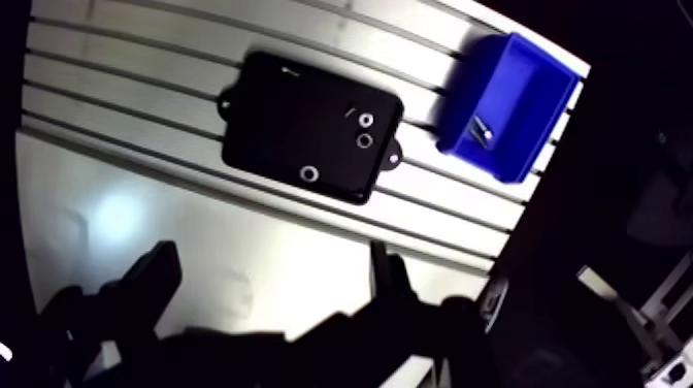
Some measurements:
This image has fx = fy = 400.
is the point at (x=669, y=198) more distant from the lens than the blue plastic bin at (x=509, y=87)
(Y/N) Y
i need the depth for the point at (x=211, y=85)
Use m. About 0.464m
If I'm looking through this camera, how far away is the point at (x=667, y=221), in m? About 1.027m
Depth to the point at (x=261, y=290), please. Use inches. About 23.2in
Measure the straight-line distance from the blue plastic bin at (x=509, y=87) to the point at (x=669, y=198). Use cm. About 105.7cm
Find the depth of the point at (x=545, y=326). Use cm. About 182.7cm
